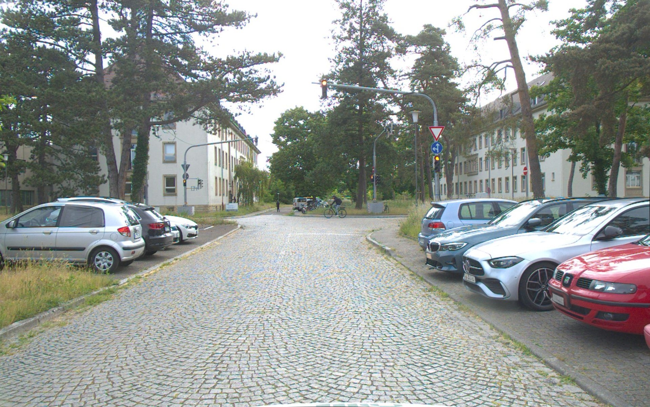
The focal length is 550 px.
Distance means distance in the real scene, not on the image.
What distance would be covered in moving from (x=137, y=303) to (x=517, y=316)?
572 cm

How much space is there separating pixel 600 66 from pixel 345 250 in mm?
8400

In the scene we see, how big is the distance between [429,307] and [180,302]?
3786mm

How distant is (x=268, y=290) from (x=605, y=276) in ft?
17.2

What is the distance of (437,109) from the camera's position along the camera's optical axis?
1833 inches

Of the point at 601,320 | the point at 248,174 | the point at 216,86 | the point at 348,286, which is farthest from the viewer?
the point at 248,174

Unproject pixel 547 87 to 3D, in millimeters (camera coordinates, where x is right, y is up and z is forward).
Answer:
(14979, 7416, 37740)

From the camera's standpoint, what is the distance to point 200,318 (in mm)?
7229

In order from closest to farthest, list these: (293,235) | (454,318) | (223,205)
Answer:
(454,318)
(293,235)
(223,205)

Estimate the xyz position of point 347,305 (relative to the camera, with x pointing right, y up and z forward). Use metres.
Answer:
(0.26, -1.47, 8.02)

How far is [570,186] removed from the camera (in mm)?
52112

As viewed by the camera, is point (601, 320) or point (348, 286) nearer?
point (601, 320)

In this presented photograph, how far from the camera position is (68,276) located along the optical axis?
983 cm

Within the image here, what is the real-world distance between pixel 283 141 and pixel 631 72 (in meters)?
62.6

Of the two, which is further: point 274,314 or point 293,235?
point 293,235

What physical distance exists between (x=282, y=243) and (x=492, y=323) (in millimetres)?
13028

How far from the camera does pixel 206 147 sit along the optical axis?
60.5 m

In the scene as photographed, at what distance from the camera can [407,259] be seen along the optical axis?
14199mm

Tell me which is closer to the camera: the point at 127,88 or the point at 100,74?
the point at 127,88

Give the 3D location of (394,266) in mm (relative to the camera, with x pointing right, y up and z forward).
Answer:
(1556, -1516, 13184)

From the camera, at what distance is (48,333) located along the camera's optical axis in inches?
271

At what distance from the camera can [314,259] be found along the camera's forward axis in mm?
14267

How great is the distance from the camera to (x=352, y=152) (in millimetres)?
54206
